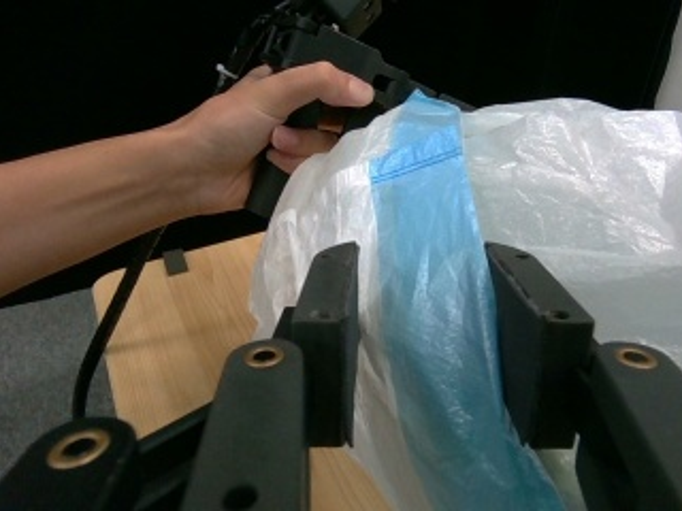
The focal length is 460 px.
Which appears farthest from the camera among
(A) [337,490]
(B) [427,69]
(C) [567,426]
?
(B) [427,69]

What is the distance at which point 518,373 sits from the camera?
0.08 metres

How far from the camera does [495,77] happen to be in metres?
1.51

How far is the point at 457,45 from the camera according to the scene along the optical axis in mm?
1410

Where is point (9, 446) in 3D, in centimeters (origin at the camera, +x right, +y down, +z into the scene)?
(-73.4, 42.5, 109.5)

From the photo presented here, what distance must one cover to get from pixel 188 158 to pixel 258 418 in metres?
0.22

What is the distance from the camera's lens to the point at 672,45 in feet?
4.97

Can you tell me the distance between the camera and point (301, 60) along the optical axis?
24.8 centimetres

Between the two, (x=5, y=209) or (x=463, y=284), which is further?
(x=5, y=209)

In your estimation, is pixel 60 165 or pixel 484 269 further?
pixel 60 165

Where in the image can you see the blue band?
[431,277]

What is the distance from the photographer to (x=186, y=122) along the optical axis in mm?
258

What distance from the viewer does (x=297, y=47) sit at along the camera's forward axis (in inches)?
9.70

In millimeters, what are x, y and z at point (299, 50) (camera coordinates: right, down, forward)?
(-21, -109, 247)

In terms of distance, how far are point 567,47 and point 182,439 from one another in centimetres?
163.9

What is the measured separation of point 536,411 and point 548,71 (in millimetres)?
1616

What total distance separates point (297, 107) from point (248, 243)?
296mm

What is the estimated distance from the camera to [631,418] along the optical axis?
0.06m
